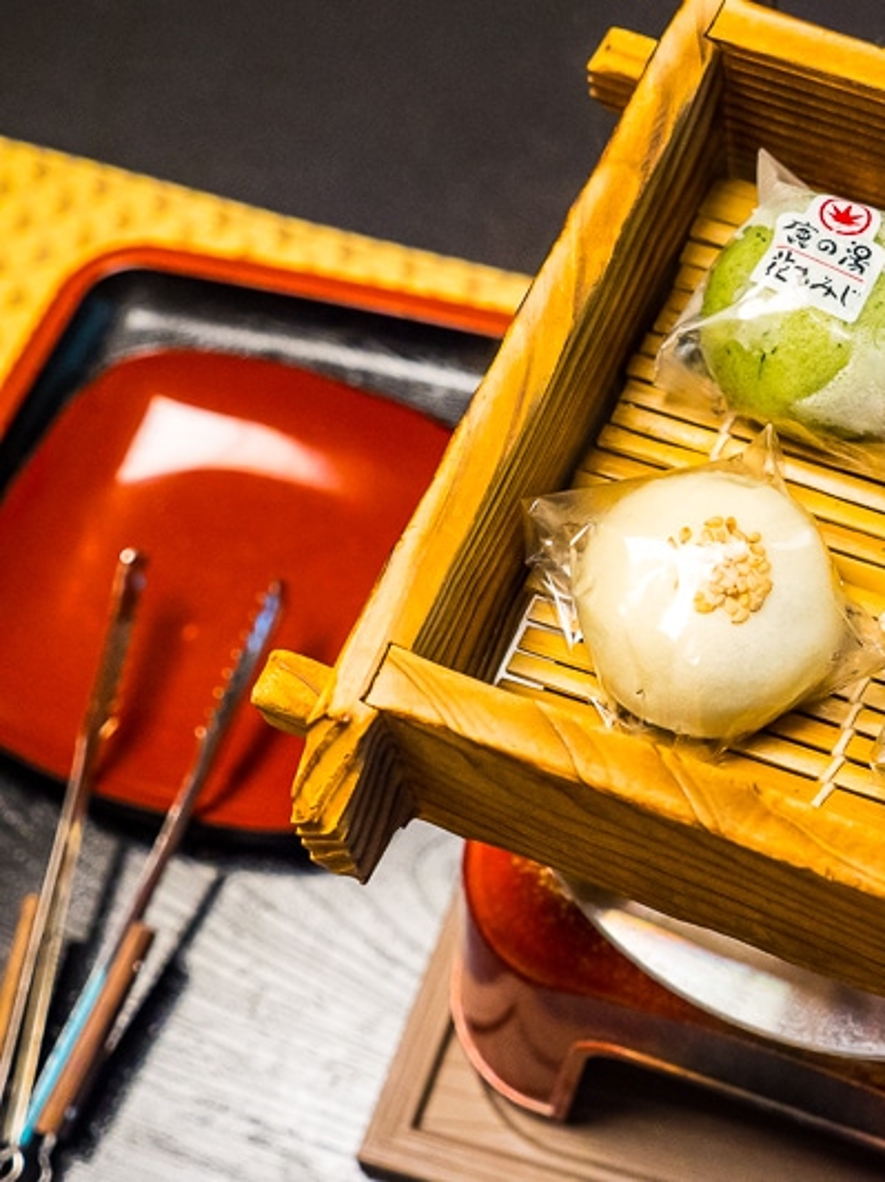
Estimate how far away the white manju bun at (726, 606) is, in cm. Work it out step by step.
Endpoints: (574, 601), (845, 601)
Actual size: about 4.8 cm
Size in the image = 845 - 574 = 271 px
Focal length: about 3120 px
Depth = focal length * actual size / size in the image = 3120 * 4.8 / 271 = 55.3 cm
